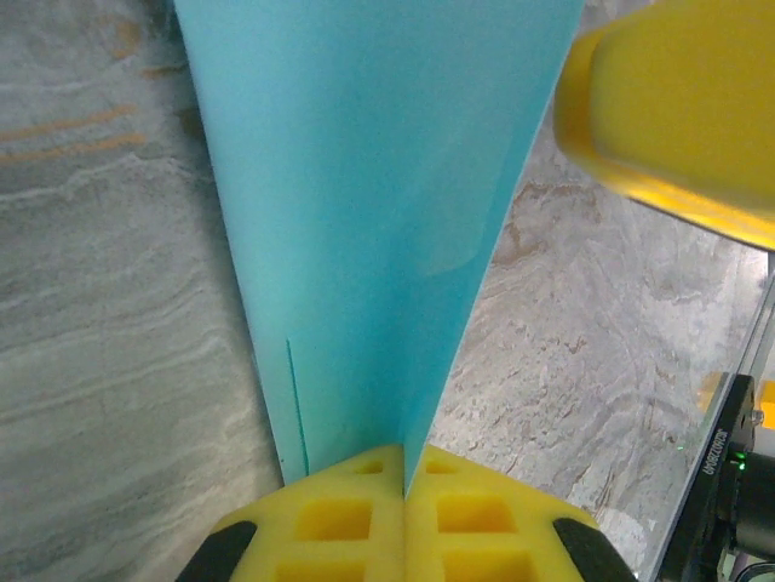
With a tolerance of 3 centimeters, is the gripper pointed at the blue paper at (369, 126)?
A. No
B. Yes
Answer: A
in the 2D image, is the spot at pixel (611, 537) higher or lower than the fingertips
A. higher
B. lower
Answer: B
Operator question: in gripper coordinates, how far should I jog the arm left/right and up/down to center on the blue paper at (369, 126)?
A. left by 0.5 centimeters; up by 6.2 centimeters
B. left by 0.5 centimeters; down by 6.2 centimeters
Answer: A
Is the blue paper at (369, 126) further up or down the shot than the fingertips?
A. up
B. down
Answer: A
